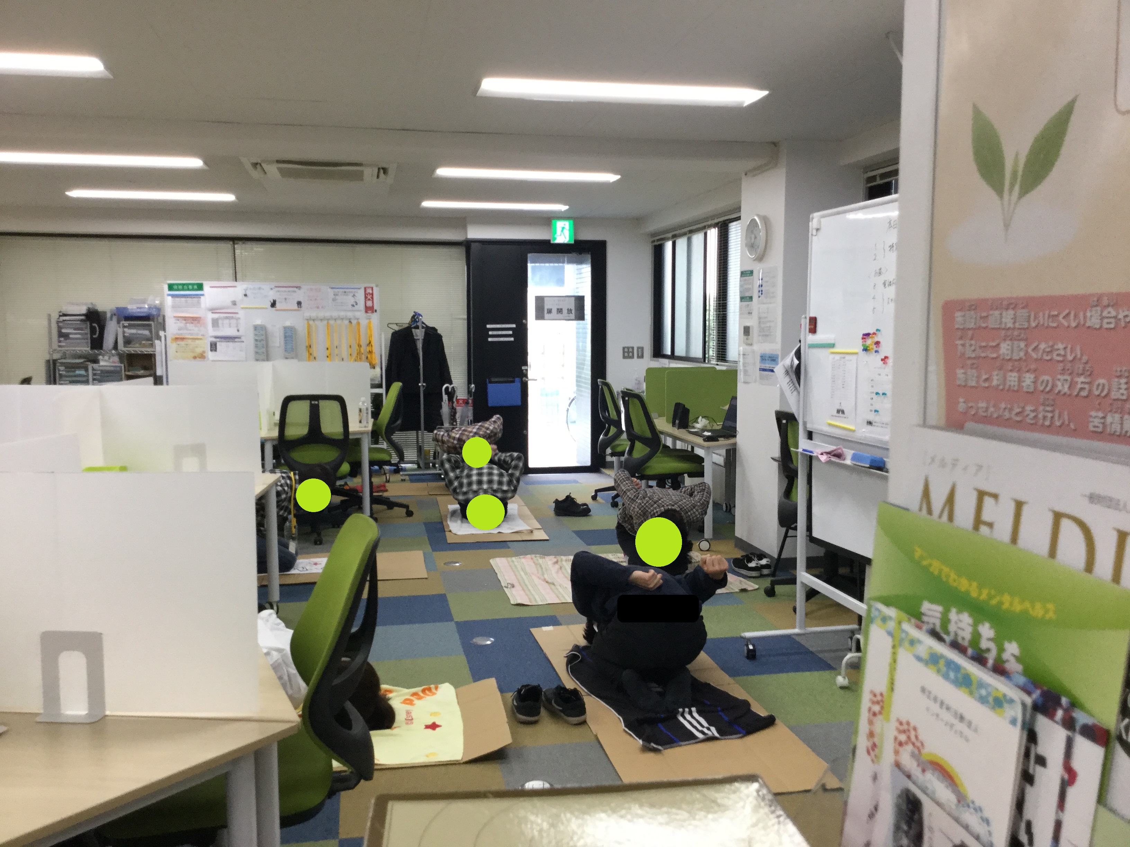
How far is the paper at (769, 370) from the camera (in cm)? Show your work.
Opposite edges: (769, 352), (767, 385)
Real span across the line of sight: about 19.5 cm
Apparent span = sqrt((769 - 767)^2 + (385 - 352)^2) = 33 px
Focal length: about 1010 px
Distance from the camera = focal length * real span / apparent span = 1010 * 19.5 / 33 = 596.8 cm
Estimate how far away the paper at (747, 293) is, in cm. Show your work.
Opposite edges: (747, 269), (747, 318)
Real span across the line of sight: about 30.4 cm
Apparent span = 318 - 269 = 49 px
Distance from the camera = focal length * real span / apparent span = 1010 * 30.4 / 49 = 626.6 cm
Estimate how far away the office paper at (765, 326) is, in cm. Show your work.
Opposite edges: (767, 304), (766, 343)
Real span across the line of sight: about 23.4 cm
Apparent span = sqrt((767 - 766)^2 + (343 - 304)^2) = 39 px
Distance from the camera = focal length * real span / apparent span = 1010 * 23.4 / 39 = 606.0 cm
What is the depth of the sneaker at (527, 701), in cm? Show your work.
Opposite edges: (527, 684), (527, 723)
Real span across the line of sight: about 14.8 cm
Apparent span = 723 - 684 = 39 px
Distance from the camera = focal length * real span / apparent span = 1010 * 14.8 / 39 = 383.3 cm
